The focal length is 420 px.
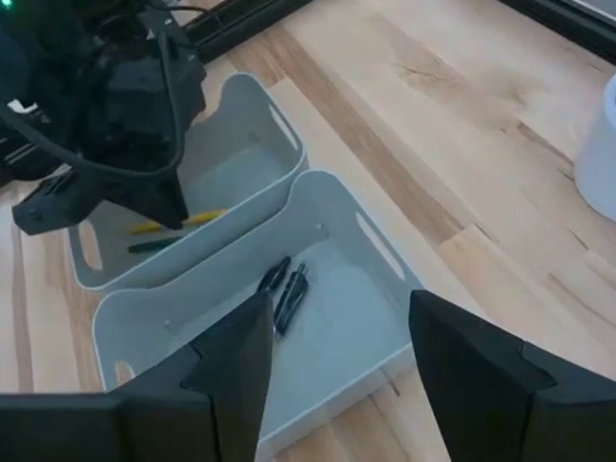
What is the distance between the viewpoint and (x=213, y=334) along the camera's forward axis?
0.08m

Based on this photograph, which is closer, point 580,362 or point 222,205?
point 580,362

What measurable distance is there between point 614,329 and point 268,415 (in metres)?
0.24

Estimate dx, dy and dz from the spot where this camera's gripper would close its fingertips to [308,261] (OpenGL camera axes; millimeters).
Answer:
(-8, -6, -237)

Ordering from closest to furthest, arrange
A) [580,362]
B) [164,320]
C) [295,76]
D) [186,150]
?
[580,362]
[164,320]
[186,150]
[295,76]

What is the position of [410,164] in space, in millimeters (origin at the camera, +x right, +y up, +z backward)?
(91, 59, -374)

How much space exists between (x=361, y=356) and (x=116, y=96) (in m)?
0.24

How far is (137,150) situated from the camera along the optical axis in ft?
0.96

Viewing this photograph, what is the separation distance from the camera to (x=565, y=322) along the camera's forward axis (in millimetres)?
278

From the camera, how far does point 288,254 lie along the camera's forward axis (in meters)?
0.35

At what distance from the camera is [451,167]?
14.24 inches

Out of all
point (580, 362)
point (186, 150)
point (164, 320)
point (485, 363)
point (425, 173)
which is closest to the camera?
point (485, 363)

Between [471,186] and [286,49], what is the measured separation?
293 mm

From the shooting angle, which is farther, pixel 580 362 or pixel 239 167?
pixel 239 167

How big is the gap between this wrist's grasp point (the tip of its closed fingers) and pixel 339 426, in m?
0.21

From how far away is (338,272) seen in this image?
334 mm

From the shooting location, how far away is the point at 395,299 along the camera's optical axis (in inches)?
12.22

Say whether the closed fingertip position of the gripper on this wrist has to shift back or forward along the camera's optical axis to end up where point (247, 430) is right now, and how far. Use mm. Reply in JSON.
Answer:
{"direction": "back", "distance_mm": 32}

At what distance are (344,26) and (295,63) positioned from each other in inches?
2.99

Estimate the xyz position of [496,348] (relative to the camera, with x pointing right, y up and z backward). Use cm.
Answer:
(3.2, -2.0, -7.2)

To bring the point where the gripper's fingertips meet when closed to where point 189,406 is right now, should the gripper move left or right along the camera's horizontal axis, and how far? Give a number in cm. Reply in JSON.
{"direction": "left", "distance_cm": 2.3}

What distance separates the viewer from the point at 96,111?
0.27 metres

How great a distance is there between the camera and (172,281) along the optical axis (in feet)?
1.02

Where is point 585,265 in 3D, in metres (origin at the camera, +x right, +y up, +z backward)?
(0.194, -0.024, -0.293)

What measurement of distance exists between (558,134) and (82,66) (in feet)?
1.19

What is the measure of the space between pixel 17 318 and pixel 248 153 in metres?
0.28

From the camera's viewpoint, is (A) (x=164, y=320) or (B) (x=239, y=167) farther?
(B) (x=239, y=167)
